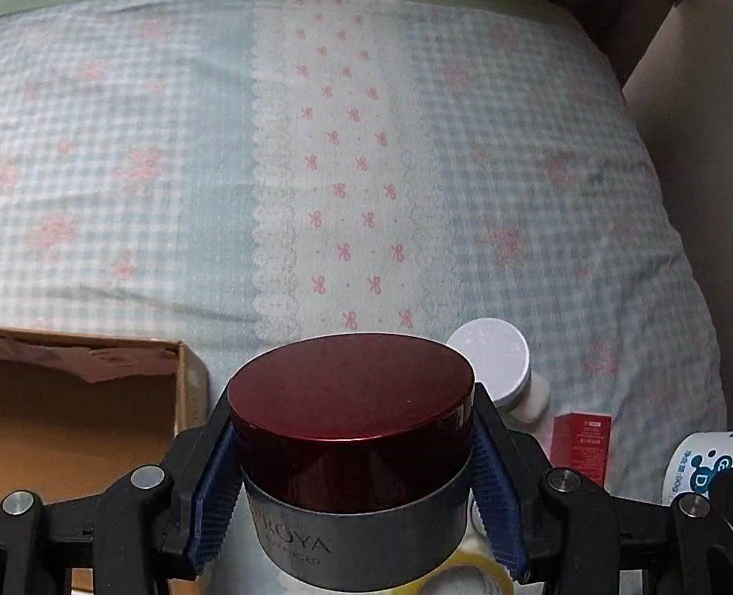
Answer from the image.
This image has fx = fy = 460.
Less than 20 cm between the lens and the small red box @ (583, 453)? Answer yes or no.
No
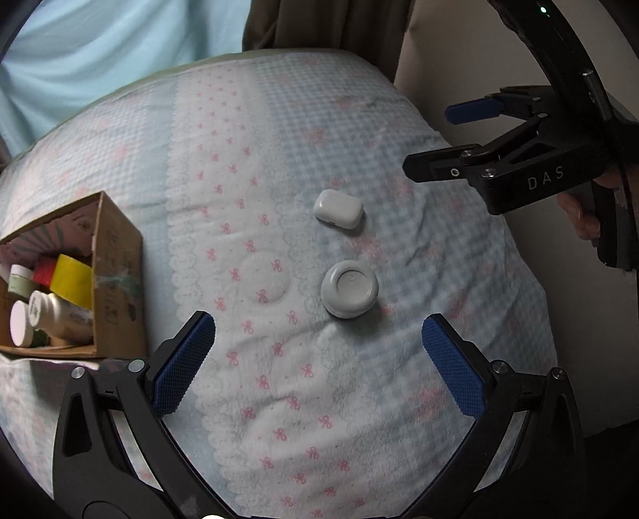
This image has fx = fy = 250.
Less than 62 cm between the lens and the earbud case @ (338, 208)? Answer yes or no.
Yes
